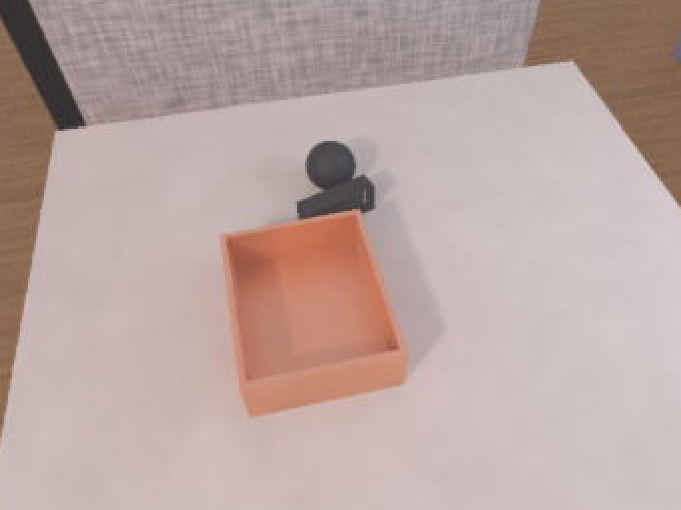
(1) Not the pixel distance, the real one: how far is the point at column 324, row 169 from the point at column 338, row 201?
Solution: 4.5 centimetres
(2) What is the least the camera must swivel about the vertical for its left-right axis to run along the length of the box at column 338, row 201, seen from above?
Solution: 30°
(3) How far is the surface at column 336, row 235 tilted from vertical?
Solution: 0°
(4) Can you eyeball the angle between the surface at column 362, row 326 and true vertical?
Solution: 90°
